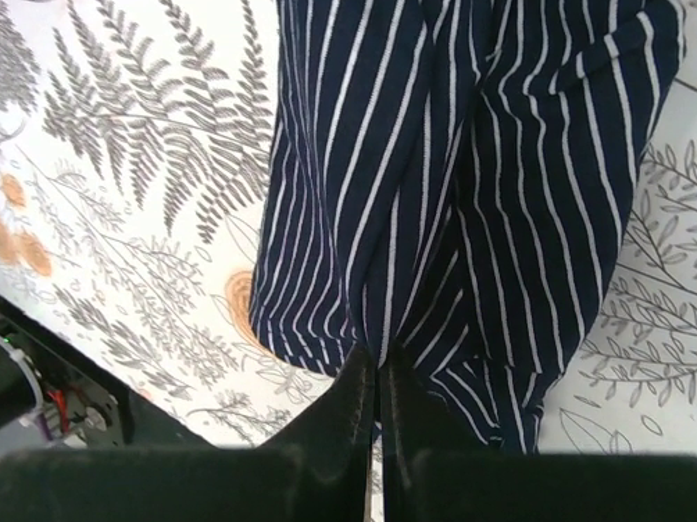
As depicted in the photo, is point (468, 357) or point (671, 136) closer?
point (671, 136)

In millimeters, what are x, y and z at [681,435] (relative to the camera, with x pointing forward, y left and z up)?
(148, -96, -50)

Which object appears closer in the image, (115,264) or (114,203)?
(114,203)

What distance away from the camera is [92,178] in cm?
26.0

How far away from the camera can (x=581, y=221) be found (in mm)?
125

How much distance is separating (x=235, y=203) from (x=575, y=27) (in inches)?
5.42

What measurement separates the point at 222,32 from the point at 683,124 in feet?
0.455

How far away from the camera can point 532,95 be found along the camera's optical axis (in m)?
0.121

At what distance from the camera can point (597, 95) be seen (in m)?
0.114

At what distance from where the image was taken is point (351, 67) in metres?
0.114

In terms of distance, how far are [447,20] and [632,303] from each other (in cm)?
8.7

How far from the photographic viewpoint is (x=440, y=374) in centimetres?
15.5

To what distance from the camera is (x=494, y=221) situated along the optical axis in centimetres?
13.7

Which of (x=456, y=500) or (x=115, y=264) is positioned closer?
(x=456, y=500)

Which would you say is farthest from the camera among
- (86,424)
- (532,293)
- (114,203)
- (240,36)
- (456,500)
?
(86,424)

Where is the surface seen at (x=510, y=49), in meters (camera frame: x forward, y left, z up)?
(0.121, -0.036, 0.047)

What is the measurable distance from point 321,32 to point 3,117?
234mm

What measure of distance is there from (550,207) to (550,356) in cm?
4.2

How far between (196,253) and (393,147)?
0.148 m

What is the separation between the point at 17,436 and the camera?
49.3 centimetres

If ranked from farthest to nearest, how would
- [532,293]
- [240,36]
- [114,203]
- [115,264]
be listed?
1. [115,264]
2. [114,203]
3. [240,36]
4. [532,293]

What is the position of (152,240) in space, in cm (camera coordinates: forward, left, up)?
(25.5, 8.9, 0.9)

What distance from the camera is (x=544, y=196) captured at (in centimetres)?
12.7
